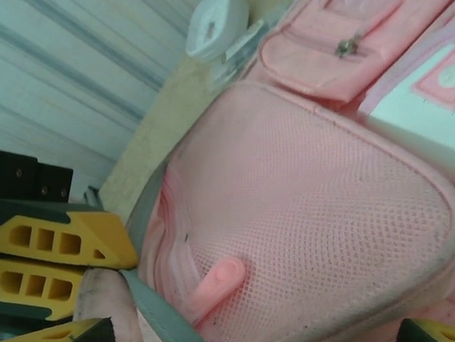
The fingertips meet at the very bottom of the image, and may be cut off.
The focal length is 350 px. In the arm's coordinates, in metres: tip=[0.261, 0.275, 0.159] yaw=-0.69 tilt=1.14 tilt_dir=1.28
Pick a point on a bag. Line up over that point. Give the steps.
Bag: pixel (323, 198)
Spot straight below the gripper: (269, 338)
Offset right in the image ~ 0.006 m
Offset up in the image ~ 0.059 m
Image right, in the arm's axes = (cos(yaw), sin(yaw)) = (cos(-0.69), sin(-0.69)) = (0.771, -0.637)
Image up, in the arm's axes = (-sin(yaw), cos(yaw)) = (0.637, 0.771)
Move = offset right * image right + offset up * image up = 0.006 * (0.771, -0.637) + 0.059 * (0.637, 0.771) = (0.042, 0.042) m
Target = tip + move = (0.261, 0.275) + (0.042, 0.042) = (0.303, 0.317) m
Distance to move = sqrt(0.042**2 + 0.042**2) = 0.059 m
Lined up to begin with (within 0.02 m)? 0.059 >= 0.02, so no
